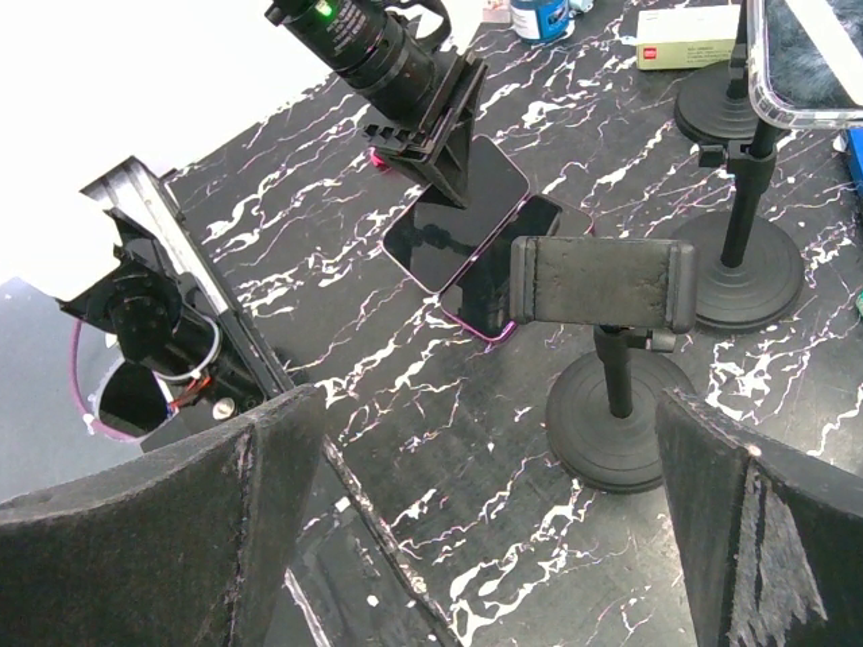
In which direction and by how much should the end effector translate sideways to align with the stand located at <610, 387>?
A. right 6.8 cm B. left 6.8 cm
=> A
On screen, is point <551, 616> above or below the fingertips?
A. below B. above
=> A
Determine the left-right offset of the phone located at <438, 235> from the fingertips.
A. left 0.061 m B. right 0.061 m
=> A
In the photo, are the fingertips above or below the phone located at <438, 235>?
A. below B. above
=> A
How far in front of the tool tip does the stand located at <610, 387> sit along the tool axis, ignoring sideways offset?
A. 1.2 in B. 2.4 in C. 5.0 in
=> C
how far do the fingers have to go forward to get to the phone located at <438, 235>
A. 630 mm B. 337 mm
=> B
